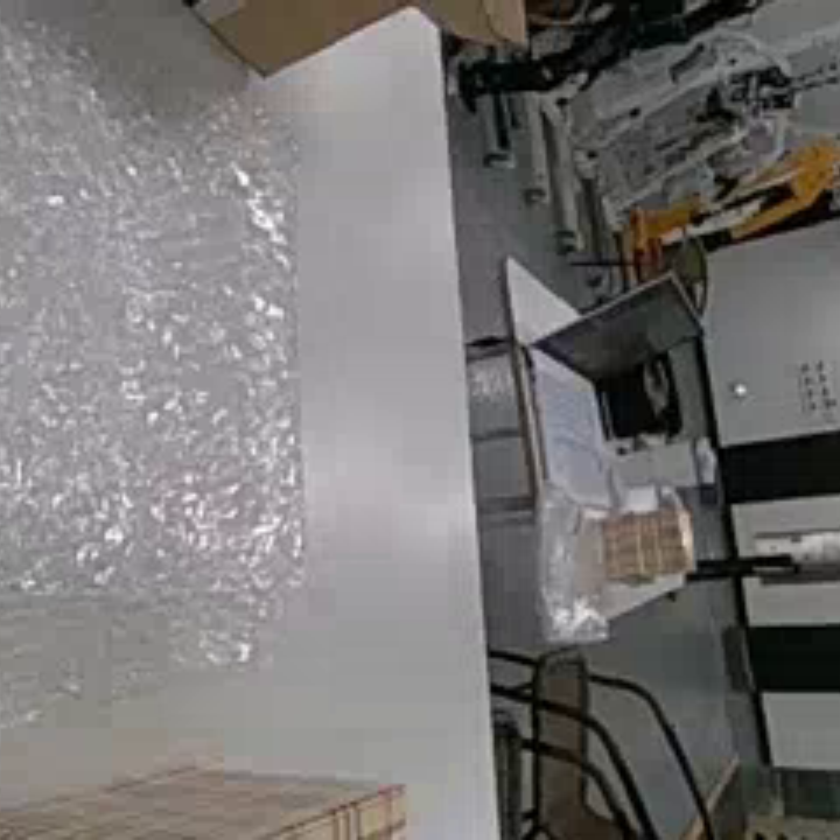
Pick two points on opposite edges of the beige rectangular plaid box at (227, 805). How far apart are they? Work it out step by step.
Actual size ≈ 12.6 cm
Opposite edges: (22, 805), (404, 805)
Apparent size = 404 − 22 = 382 px
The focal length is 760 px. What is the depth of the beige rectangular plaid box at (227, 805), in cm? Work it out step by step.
Distance = focal length × actual size / apparent size = 760 × 12.6 / 382 = 25.1 cm
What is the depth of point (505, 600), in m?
2.726
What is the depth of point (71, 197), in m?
0.293
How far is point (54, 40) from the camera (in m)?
0.302
